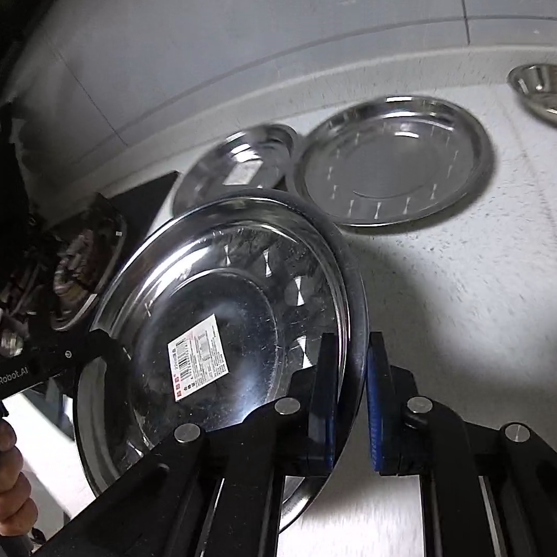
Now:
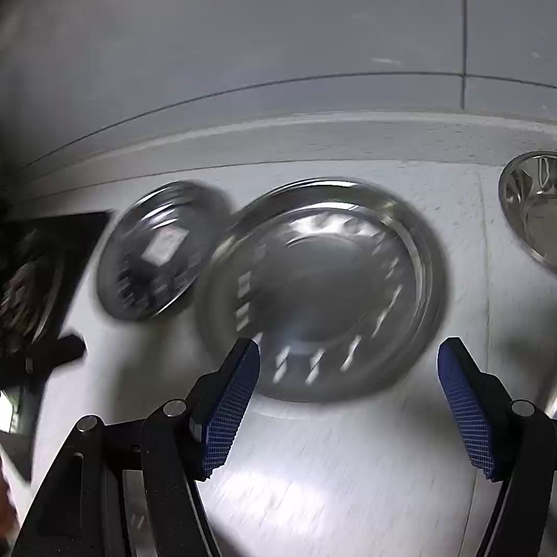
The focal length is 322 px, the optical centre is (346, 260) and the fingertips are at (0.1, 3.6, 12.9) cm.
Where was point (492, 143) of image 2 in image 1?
[497, 65]
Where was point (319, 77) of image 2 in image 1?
[359, 31]
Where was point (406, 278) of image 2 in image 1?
[460, 144]
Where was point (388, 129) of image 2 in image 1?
[418, 63]
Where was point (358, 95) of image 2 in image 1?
[390, 42]
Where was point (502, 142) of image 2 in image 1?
[504, 63]
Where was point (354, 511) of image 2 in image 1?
[474, 308]
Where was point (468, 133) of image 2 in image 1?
[478, 59]
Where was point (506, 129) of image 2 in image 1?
[505, 52]
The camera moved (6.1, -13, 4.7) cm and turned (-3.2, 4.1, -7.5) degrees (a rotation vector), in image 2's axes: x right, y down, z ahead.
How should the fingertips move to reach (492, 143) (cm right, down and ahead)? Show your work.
Same point in image 1: (497, 65)
Lens distortion: too large to triangulate
Depth ≈ 27.7 cm
Right of the camera ≈ 14.4 cm
Down from the camera ≈ -11.5 cm
From the fingertips = (right, down, depth) - fingertips = (14.4, -11.5, 27.7) - (0.1, 3.6, 12.9) = (14.3, -15.1, 14.8) cm
Between the fingers? no
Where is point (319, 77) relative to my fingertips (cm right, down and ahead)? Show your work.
Same point in image 1: (359, 31)
Lens distortion: too large to triangulate
Depth ≈ 27.7 cm
Right of the camera ≈ -2.6 cm
Down from the camera ≈ -17.9 cm
From the fingertips = (right, down, depth) - fingertips = (-2.6, -17.9, 27.7) - (0.1, 3.6, 12.9) = (-2.7, -21.5, 14.8) cm
Between the fingers? no
